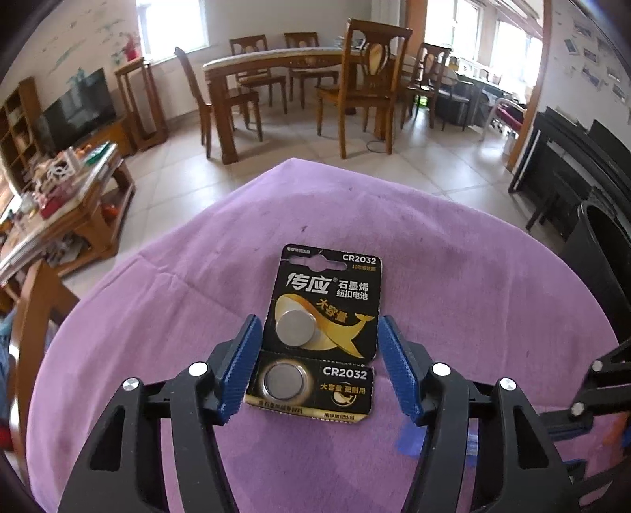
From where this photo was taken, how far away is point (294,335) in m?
Its depth is about 0.11 meters.
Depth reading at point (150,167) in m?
The depth is 1.78 meters.
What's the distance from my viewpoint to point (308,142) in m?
Its depth is about 1.82 meters.
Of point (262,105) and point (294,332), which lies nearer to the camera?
Point (294,332) is closest.
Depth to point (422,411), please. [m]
I'd say 0.06 meters.
